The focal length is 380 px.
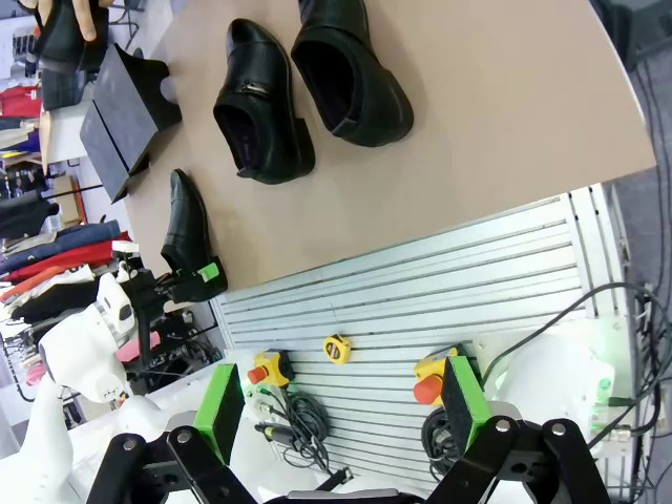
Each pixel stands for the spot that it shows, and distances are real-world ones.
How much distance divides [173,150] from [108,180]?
316mm

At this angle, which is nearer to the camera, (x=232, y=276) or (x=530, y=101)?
(x=530, y=101)

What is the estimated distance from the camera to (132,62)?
2.101 feet

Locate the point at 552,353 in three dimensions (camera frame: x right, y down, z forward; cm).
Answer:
(30.2, 13.1, 45.7)

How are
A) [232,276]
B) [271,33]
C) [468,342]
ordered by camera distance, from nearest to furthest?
1. [271,33]
2. [468,342]
3. [232,276]

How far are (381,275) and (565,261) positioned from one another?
314 mm

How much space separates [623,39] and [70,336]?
49.69 inches

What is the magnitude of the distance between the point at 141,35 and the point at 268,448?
10.991 ft

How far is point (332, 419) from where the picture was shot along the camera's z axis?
0.884 m

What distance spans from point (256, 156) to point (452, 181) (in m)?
0.234

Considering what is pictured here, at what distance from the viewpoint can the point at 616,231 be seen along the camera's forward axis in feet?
1.275

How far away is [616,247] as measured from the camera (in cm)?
38.7

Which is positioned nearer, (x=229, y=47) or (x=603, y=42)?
(x=603, y=42)

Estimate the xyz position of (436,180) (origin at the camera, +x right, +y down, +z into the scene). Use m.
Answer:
(0.110, -0.085, 0.396)

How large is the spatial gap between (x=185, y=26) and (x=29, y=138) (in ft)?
14.129

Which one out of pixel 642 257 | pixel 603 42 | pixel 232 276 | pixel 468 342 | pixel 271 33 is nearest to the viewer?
pixel 603 42

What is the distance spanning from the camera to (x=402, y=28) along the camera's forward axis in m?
0.362

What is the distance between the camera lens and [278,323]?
0.917m

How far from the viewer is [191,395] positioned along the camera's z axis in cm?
195.0

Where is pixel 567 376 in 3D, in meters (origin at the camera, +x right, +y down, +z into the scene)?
(0.325, 0.164, 0.445)

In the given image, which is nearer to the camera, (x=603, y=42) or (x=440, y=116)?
(x=603, y=42)

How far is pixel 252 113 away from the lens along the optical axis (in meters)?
0.439

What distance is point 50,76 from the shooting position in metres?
2.248
